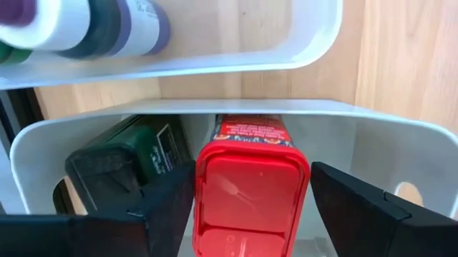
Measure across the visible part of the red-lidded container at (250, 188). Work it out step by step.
True span ≈ 4.6 cm
Edges: (195, 184), (306, 189)
Span in the image = √((306 − 195)² + (189 − 184)²) = 111 px
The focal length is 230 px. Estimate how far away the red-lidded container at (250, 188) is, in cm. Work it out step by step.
Depth = focal length × true span / span in the image = 230 × 4.6 / 111 = 9.5 cm
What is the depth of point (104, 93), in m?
0.173
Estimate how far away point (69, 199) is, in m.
0.207
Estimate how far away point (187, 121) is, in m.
0.176
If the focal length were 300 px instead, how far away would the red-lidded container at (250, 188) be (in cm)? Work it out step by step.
Depth = focal length × true span / span in the image = 300 × 4.6 / 111 = 12.4 cm
